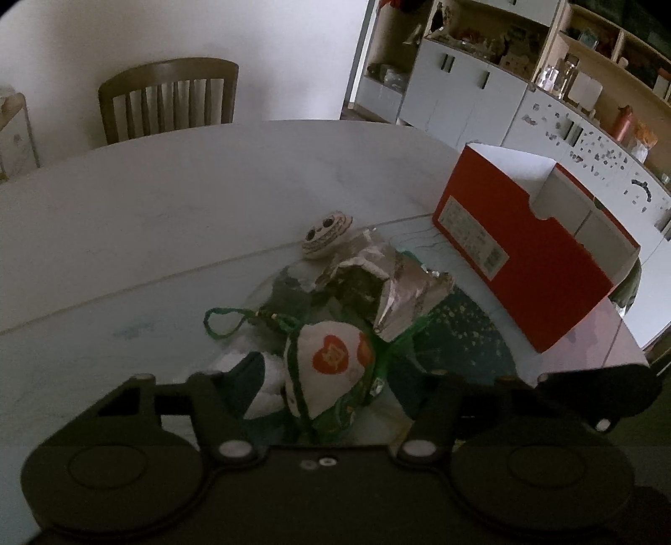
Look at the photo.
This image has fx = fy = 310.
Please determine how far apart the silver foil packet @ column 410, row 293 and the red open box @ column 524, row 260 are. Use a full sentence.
In the real scene, the silver foil packet @ column 410, row 293 and the red open box @ column 524, row 260 are separated by 5.2 inches, point to point.
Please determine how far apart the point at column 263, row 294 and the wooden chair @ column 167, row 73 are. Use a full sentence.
In the real scene, the point at column 263, row 294 and the wooden chair @ column 167, row 73 are separated by 34.2 inches, point to point.
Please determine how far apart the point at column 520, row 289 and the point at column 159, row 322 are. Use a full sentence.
In the real scene, the point at column 520, row 289 and the point at column 159, row 322 are separated by 12.3 inches, point to point.
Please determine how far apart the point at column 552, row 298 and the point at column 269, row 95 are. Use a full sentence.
In the real scene, the point at column 552, row 298 and the point at column 269, row 95 are separated by 44.6 inches, point to point.
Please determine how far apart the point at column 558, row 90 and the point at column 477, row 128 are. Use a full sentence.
In the real scene, the point at column 558, row 90 and the point at column 477, row 128 are separated by 26.5 inches, point to point.
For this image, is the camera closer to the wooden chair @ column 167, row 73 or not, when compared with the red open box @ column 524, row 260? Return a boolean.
false
